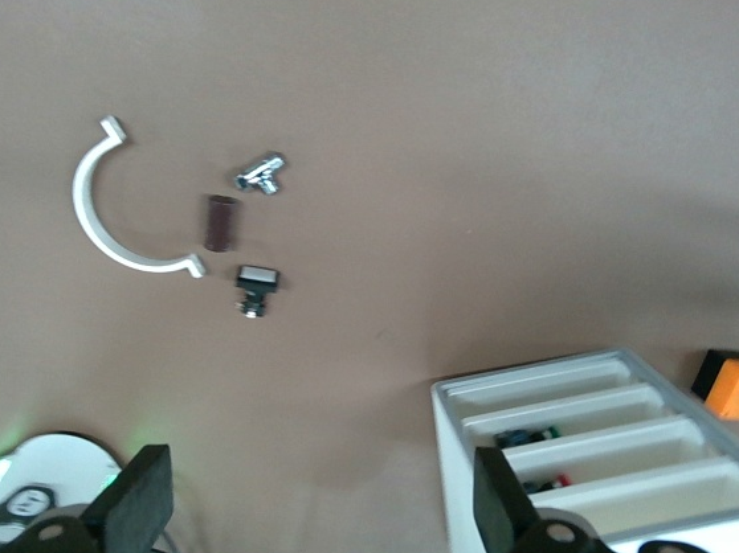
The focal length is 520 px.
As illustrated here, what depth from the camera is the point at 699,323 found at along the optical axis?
29.17 inches

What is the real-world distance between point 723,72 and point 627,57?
122mm

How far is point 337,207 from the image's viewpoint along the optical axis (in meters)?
0.617

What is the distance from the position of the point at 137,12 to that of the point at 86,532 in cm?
55.0

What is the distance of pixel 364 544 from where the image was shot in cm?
84.1

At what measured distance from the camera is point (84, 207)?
0.567 metres

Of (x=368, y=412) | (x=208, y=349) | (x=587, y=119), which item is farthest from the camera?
(x=368, y=412)

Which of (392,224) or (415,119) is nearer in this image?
(415,119)

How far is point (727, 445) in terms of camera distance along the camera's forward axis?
22.00 inches

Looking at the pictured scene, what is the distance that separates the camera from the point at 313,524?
2.665 feet

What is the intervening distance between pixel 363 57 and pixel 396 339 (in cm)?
35.4

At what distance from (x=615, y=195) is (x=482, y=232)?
0.565 feet

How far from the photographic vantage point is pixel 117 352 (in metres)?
0.659

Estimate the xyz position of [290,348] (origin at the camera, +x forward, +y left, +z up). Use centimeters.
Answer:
(68.5, 10.6, -9.7)

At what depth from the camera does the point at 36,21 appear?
1.667ft

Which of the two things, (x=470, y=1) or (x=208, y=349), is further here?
(x=208, y=349)

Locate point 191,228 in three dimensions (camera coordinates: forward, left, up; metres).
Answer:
(0.607, 0.213, 0.058)

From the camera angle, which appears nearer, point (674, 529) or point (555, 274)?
point (674, 529)

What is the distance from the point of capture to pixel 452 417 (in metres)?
0.649

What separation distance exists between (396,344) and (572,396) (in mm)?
254

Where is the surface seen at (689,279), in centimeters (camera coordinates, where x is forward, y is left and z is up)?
(71.0, -43.8, -0.5)

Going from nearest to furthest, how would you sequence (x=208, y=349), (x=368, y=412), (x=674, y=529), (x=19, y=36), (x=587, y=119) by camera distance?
1. (x=674, y=529)
2. (x=19, y=36)
3. (x=587, y=119)
4. (x=208, y=349)
5. (x=368, y=412)

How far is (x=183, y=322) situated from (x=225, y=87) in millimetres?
294
